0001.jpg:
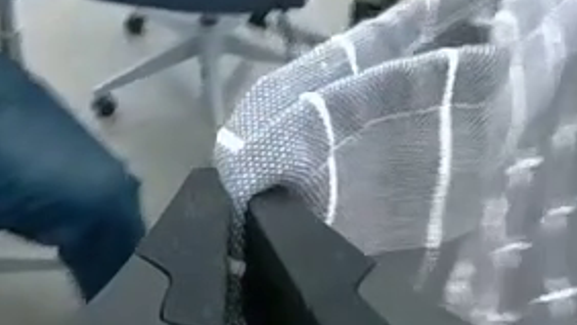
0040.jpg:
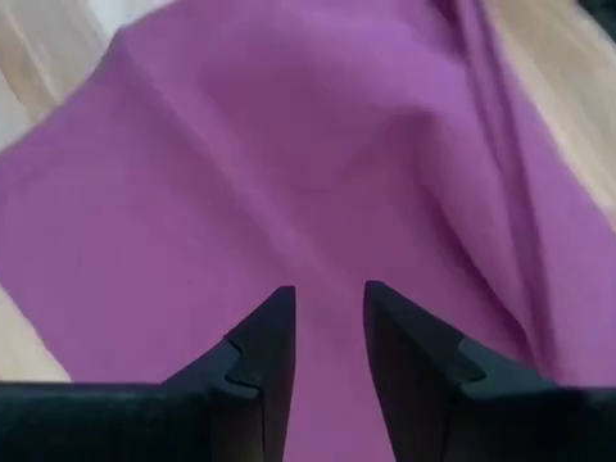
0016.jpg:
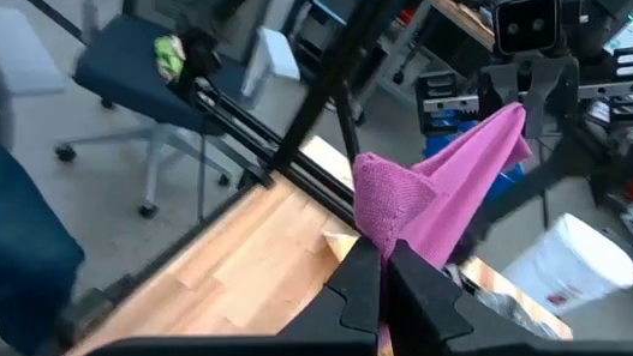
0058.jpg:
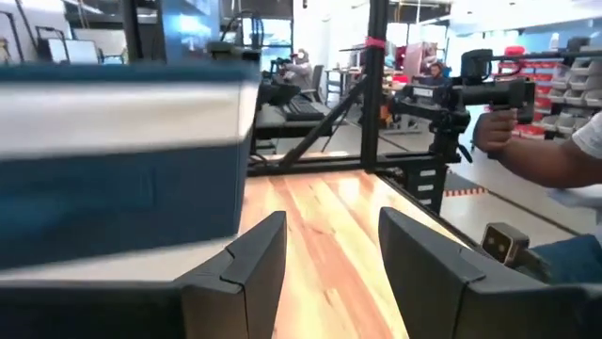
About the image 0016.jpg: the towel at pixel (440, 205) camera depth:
0.12 metres
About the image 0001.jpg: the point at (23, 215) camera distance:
0.89 metres
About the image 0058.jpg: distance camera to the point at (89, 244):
0.16 metres
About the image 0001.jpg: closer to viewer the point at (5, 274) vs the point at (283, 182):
the point at (283, 182)
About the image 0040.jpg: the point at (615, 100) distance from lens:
0.19 metres
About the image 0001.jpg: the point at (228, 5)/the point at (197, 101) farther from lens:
the point at (197, 101)
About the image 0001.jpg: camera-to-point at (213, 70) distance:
1.71 metres
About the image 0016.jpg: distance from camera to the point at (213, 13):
0.72 metres
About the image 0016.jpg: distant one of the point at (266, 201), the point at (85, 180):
the point at (85, 180)
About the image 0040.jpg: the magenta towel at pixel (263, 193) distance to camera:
0.18 metres
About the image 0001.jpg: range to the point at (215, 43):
1.74 metres
